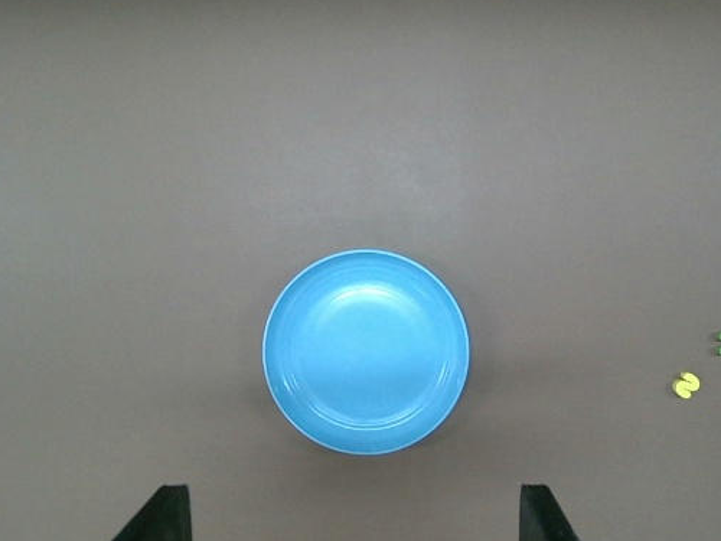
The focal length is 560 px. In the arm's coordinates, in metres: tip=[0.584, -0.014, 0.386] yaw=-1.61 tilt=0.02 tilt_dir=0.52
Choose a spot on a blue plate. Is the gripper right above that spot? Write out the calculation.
Blue plate: at (366, 333)
Where the gripper would land: (386, 322)
Gap right in the picture: about -0.020 m
Gap up in the picture: about -0.012 m
Picture right, in the arm's axes = (cos(yaw), sin(yaw)) = (cos(-1.61), sin(-1.61)) = (-0.039, -0.999)
Picture up, in the arm's axes = (-sin(yaw), cos(yaw)) = (0.999, -0.039)
Move = gap right * picture right + gap up * picture up = -0.020 * (-0.039, -0.999) + (-0.012) * (0.999, -0.039) = (-0.011, 0.020) m
Goal = tip + move = (0.584, -0.014) + (-0.011, 0.020) = (0.573, 0.006) m
Length of the move = sqrt((-0.011)^2 + 0.020^2) = 0.023 m
Lined up (within 0.02 m)? 0.023 >= 0.02, so no
